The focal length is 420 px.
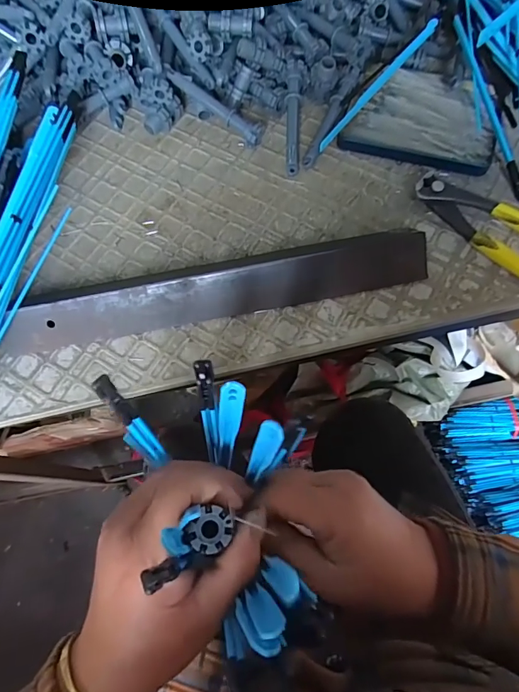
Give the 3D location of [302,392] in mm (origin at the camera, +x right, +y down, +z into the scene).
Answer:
(100, 108, 976)

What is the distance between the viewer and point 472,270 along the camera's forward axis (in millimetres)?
325

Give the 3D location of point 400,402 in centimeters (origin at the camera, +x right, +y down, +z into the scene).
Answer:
(30.1, 12.0, 89.9)

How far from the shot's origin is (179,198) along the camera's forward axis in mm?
361

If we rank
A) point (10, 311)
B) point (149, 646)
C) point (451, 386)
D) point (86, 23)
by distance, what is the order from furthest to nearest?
1. point (451, 386)
2. point (86, 23)
3. point (10, 311)
4. point (149, 646)

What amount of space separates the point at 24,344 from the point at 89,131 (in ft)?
0.69

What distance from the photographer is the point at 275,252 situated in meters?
0.34

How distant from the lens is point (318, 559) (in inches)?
9.13

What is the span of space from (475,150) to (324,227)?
145mm

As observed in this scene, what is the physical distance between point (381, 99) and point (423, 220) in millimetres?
136

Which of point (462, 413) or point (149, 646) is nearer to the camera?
point (149, 646)

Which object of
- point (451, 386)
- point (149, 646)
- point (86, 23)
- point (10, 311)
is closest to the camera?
point (149, 646)

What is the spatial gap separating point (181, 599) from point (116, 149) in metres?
0.36

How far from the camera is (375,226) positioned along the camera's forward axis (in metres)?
0.34

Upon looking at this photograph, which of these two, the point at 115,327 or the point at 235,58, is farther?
the point at 235,58

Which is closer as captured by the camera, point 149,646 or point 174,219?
point 149,646

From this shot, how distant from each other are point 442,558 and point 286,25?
437mm

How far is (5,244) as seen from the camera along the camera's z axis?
0.977ft

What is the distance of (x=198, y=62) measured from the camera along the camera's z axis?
35.8 cm

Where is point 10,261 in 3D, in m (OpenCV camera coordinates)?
(-0.179, -0.061, 0.303)

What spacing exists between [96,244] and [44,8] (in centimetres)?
20.7

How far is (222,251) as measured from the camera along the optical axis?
341 mm

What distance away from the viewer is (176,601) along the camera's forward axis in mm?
197
